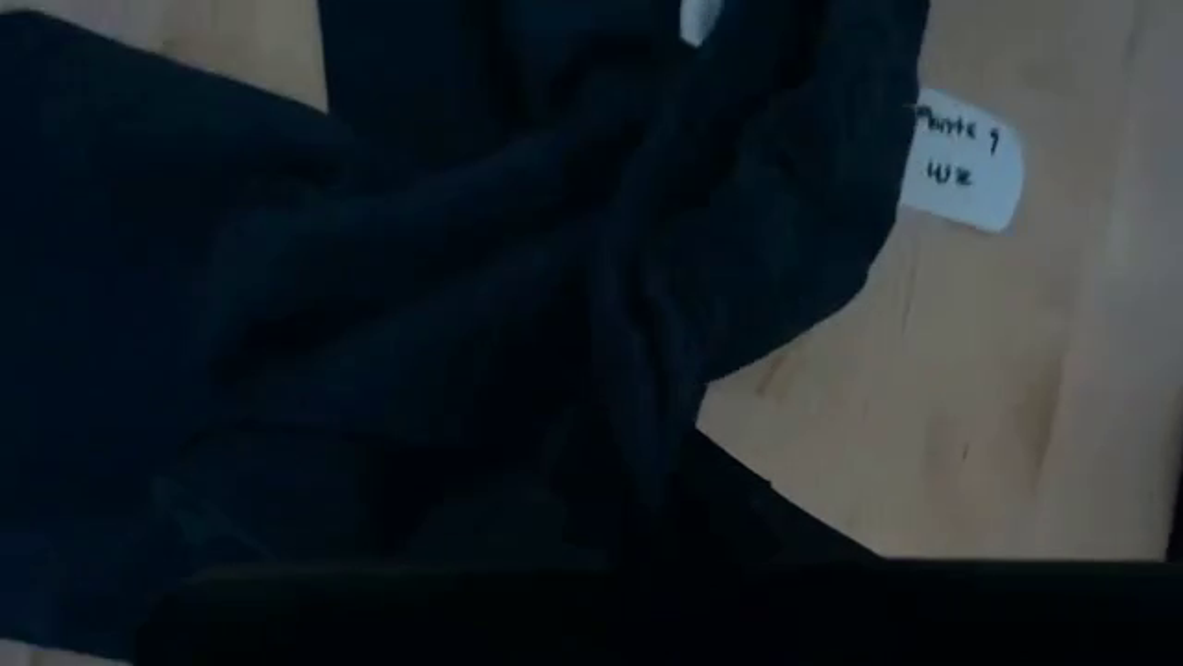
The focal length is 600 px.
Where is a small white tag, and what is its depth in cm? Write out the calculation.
Pixel: (963, 176)
Endpoints: (947, 217), (981, 111)
Span in the image = sqrt((981 - 947)^2 + (217 - 111)^2) = 111 px
True span ≈ 3.6 cm
Distance from the camera = focal length * true span / span in the image = 600 * 3.6 / 111 = 19.5 cm
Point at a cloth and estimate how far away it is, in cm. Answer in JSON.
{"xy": [379, 315], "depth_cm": 15.1}
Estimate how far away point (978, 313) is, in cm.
18.7
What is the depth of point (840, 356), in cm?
17.9
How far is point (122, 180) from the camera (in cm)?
14.0
